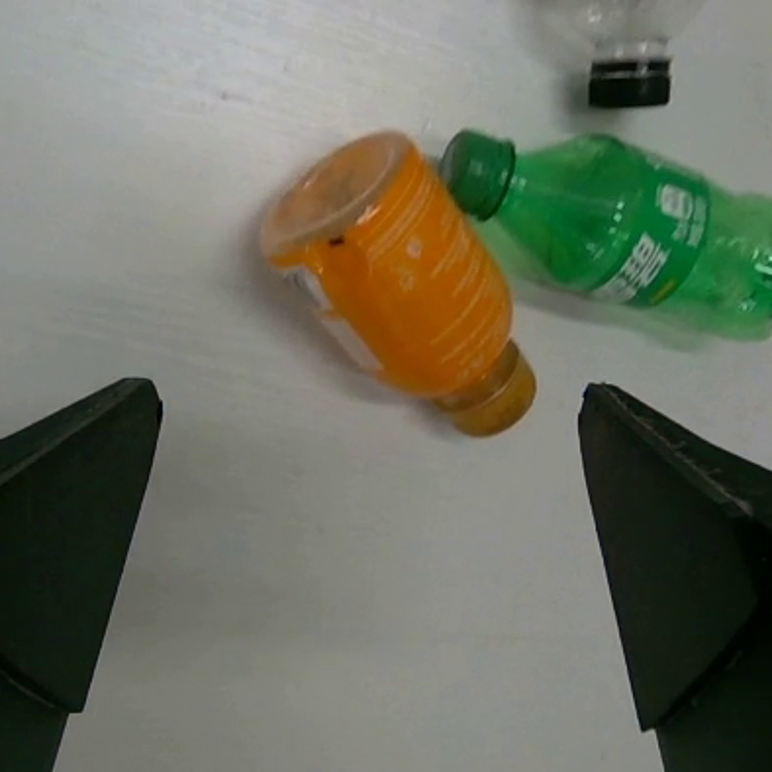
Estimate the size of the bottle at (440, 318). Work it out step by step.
Real span ~ 12.2 cm
Edges: (312, 169), (523, 414)
Span in pixels = sqrt((523 - 312)**2 + (414 - 169)**2) = 323 px
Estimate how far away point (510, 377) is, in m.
0.290
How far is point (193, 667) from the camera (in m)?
0.310
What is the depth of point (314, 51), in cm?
29.5
